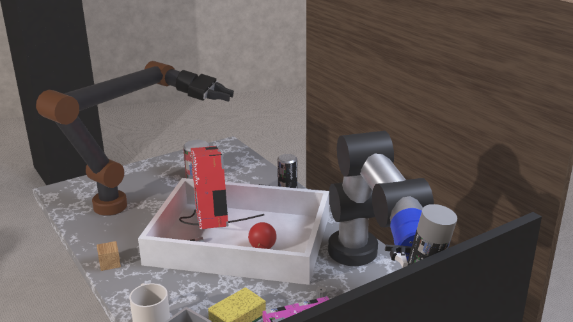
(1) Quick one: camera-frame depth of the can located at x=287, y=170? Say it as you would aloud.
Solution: Six feet.
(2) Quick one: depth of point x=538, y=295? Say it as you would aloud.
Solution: Five feet.
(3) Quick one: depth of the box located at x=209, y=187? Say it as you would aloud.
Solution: Five feet.
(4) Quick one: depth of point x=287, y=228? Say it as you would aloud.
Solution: Six feet.
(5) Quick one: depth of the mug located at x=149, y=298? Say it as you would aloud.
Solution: Five feet.
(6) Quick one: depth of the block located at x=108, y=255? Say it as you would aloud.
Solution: Five feet.
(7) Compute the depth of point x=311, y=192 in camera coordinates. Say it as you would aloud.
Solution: Six feet.
